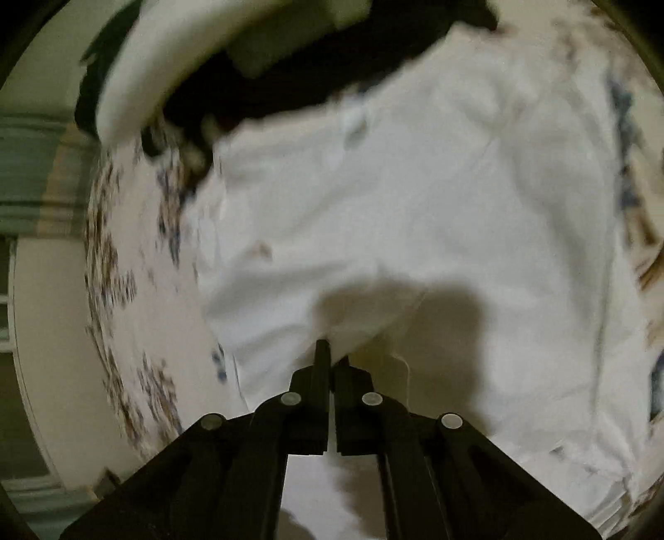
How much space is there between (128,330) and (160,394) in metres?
0.18

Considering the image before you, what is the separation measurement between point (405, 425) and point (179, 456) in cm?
6.5

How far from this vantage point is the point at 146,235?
34.4 cm

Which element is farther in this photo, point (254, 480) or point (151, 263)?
point (151, 263)

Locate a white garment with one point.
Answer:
[415, 207]

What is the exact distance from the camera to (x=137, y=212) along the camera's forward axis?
37.7 centimetres

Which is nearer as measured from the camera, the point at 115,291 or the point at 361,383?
the point at 361,383

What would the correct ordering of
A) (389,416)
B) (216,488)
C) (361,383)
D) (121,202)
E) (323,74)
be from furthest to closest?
(121,202)
(323,74)
(361,383)
(389,416)
(216,488)

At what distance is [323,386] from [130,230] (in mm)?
524

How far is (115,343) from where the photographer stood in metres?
0.48

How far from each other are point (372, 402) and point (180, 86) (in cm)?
27.2

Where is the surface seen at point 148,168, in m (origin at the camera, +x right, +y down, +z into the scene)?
(-0.351, -0.216, 0.365)

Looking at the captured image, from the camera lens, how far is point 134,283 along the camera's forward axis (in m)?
0.38

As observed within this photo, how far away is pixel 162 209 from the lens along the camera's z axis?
1.029ft

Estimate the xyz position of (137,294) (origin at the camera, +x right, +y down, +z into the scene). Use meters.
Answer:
(-0.353, 0.024, 0.368)

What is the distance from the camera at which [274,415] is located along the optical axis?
70mm

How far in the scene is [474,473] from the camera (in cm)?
4.4

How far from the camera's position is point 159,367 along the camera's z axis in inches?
12.77
